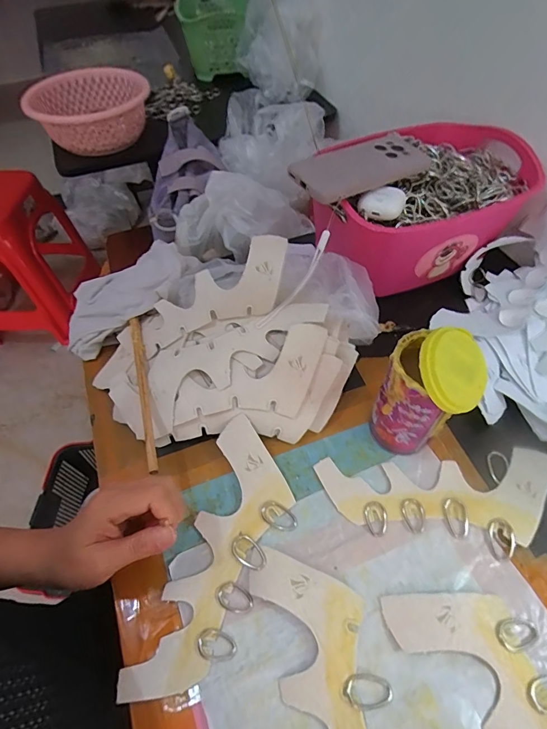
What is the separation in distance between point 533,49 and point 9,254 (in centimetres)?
154.6

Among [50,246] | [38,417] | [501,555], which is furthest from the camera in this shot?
[50,246]

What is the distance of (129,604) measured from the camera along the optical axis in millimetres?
322

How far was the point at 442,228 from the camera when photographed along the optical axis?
16.99 inches

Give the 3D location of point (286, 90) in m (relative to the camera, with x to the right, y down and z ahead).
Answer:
(0.028, -0.616, 0.866)

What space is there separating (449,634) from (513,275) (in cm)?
43.3

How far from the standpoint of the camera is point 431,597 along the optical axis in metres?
0.309

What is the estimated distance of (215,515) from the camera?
358 mm

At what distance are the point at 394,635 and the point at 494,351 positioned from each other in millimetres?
312

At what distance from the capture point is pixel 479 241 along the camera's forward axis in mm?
485

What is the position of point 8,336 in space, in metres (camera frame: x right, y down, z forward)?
(-0.972, -0.104, 1.414)

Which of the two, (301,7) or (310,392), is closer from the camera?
(310,392)

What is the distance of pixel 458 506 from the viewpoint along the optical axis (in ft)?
1.161

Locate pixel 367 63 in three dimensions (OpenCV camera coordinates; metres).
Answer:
(0.236, -0.754, 0.965)

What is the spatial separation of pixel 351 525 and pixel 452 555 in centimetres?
8.8

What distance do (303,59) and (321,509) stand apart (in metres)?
0.971

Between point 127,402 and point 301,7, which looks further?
point 301,7

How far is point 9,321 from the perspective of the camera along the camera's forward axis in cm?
135.4

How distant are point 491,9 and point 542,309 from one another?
0.915m

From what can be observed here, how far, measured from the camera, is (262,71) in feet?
2.837

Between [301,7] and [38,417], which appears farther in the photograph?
[38,417]

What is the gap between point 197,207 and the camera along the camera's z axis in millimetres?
570

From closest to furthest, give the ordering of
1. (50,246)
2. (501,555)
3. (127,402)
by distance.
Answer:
(501,555) → (127,402) → (50,246)
